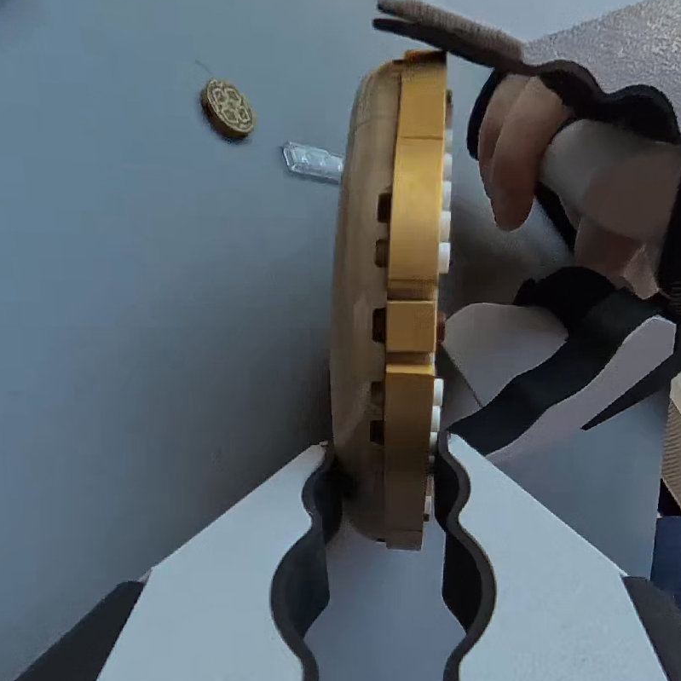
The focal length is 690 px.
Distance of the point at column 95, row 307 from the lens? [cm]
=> The point at column 95, row 307 sits about 16.1 cm away.
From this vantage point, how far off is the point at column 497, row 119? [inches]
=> About 9.9 in from the camera.
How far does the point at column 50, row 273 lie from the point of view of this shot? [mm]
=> Around 157 mm.
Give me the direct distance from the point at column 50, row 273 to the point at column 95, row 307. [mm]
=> It comes to 10 mm.
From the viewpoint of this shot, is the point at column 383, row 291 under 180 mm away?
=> Yes
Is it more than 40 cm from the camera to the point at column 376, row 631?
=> No
